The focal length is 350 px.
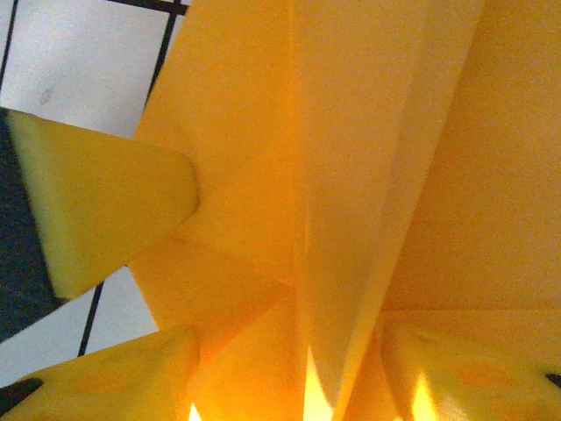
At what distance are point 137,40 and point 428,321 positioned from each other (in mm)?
145

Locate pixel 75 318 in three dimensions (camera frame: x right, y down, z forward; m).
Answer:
(-0.092, 0.047, 0.155)

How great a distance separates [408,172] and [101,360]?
0.086 m

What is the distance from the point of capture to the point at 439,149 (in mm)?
94

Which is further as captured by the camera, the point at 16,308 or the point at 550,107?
the point at 550,107

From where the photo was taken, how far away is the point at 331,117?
9.7 cm

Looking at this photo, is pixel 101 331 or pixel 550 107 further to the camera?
pixel 101 331

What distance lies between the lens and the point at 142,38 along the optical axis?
0.448ft

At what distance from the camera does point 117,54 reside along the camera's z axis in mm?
142

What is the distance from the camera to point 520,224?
0.087m

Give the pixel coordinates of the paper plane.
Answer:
(351, 175)

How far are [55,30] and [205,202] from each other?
0.121 m

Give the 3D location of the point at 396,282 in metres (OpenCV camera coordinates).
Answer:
(0.033, 0.020, 0.098)

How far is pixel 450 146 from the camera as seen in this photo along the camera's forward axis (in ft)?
0.304

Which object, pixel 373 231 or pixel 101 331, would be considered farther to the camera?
pixel 101 331

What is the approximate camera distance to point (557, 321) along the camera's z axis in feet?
0.277

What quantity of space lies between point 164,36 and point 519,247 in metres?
0.138

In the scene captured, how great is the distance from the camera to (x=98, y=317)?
0.149 meters
